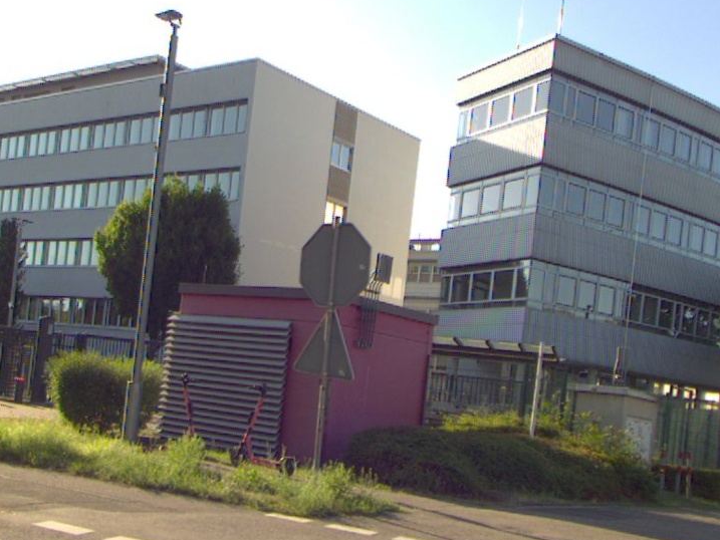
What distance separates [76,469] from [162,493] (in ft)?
4.64

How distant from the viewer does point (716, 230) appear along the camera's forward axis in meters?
49.3

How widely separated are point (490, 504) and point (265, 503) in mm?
4773

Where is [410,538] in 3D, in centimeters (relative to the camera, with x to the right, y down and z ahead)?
(46, 239, 907)

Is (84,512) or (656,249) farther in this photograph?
(656,249)

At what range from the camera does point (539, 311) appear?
132ft

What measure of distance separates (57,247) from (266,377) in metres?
50.9

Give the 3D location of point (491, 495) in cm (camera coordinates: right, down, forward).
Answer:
(188, 315, 1439)

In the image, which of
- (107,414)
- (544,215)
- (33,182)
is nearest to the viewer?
(107,414)

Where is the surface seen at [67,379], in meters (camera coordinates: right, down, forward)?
(-5.91, 2.10, 19.43)

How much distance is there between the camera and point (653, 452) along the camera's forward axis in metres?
21.9

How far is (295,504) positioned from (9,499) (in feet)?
9.47

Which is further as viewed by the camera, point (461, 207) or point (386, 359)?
point (461, 207)

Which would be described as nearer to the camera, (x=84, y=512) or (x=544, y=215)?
(x=84, y=512)

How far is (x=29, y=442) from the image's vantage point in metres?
11.7

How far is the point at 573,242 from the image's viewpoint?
137 ft

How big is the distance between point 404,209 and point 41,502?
5982 centimetres

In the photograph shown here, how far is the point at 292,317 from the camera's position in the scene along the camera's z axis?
17131 millimetres

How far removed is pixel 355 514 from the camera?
1036cm

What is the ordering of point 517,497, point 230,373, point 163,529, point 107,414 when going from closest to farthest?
point 163,529 → point 517,497 → point 230,373 → point 107,414

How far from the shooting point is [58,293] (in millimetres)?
62913

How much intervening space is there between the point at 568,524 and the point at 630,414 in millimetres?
9467

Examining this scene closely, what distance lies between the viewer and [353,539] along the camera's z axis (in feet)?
28.7
